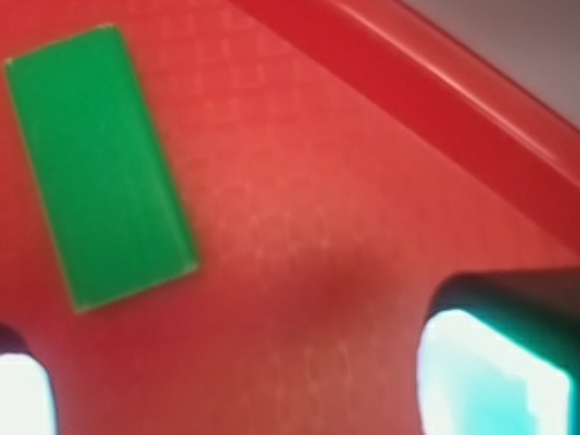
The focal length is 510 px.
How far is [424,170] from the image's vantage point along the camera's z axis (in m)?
0.129

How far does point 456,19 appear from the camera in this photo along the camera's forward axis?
0.139 meters

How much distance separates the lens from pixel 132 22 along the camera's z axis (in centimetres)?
12.4

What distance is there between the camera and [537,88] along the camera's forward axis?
0.140 m

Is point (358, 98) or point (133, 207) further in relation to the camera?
point (358, 98)

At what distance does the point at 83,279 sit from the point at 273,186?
0.161 feet

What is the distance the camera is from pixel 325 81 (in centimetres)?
12.9

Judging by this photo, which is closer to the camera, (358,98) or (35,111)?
(35,111)

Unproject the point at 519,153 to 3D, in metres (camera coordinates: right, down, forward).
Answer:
(0.055, -0.015, 0.124)

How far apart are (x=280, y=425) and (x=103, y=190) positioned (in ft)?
0.219

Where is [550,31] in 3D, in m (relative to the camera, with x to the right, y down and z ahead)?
(0.074, -0.052, 0.143)

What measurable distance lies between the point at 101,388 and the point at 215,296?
3.3 centimetres

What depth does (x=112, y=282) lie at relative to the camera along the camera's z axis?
0.105 meters

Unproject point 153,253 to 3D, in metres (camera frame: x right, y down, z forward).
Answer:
(-0.029, 0.008, 0.107)

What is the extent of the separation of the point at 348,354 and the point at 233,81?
0.072 meters

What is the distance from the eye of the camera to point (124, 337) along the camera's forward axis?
0.383ft

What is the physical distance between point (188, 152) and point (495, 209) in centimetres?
7.8

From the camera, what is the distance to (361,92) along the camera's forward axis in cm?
12.9

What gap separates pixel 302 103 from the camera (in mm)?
128
